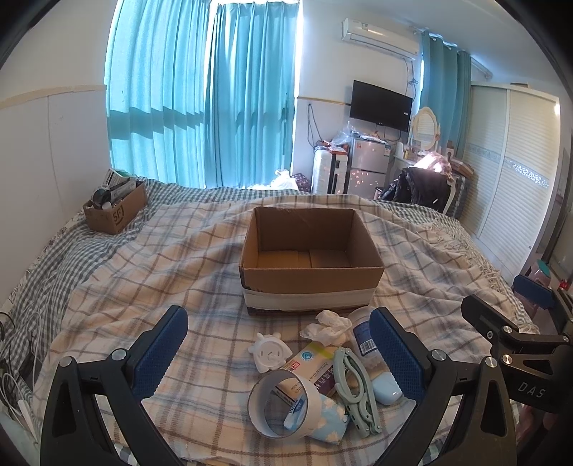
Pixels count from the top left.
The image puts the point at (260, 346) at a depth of 25.9 cm.
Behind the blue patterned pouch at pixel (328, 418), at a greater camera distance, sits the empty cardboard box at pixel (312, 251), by 31.9 cm.
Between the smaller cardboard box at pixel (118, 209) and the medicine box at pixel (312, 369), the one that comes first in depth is the medicine box.
